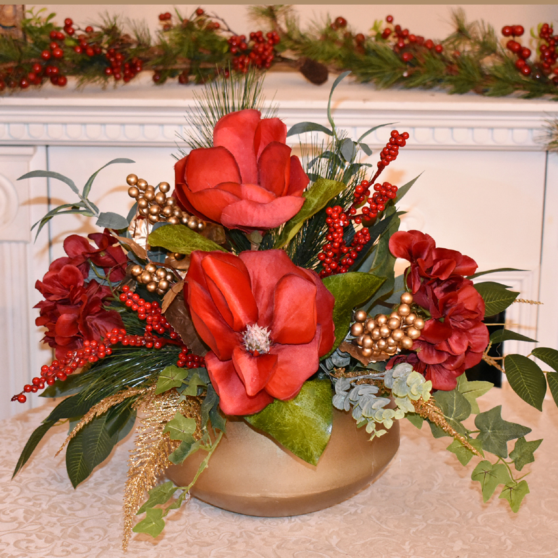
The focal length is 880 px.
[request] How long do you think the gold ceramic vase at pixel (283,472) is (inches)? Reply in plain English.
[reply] The real-world length of the gold ceramic vase at pixel (283,472) comes to approximately 11.6 inches.
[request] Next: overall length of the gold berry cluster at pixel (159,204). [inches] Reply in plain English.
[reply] Lengthwise, the gold berry cluster at pixel (159,204) comes in at around 4.8 inches.
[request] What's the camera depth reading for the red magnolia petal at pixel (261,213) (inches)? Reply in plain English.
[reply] In camera coordinates, the red magnolia petal at pixel (261,213) has a depth of 39.7 inches.
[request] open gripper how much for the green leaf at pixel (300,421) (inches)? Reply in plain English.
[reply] The green leaf at pixel (300,421) measures 3.2 inches across.
